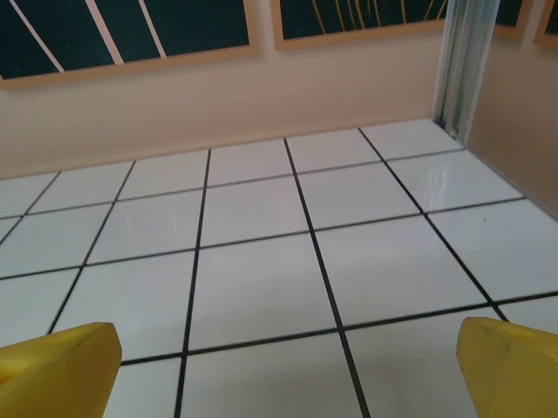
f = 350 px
Operator: Point (328, 111) — depth? In mm, please.
Robot: Roughly 488 mm.
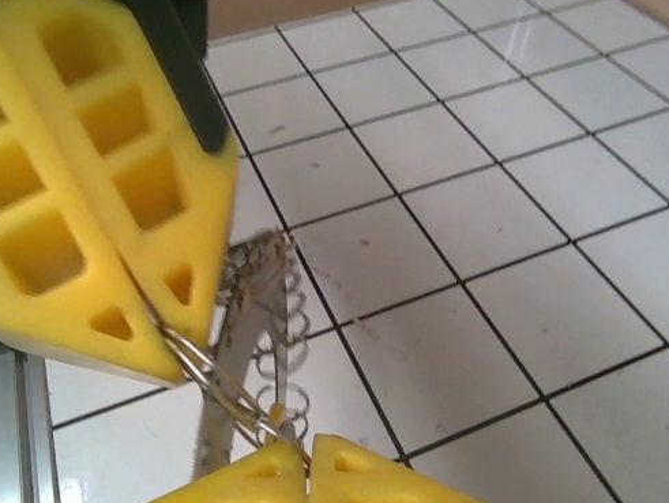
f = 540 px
Operator: Point (187, 146) — depth? In mm, please.
Robot: Roughly 85 mm.
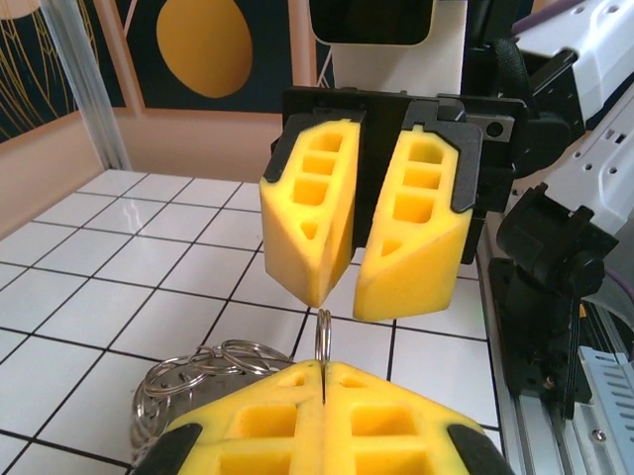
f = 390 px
Operator: Point (196, 174) — depth? In mm, please.
Robot: Roughly 821 mm.
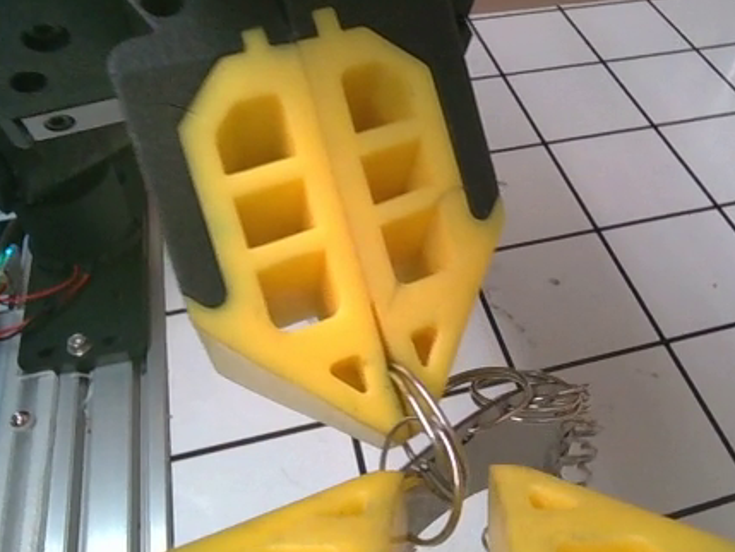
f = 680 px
Operator: Point (638, 222) — depth? In mm, please.
Robot: Roughly 476 mm.
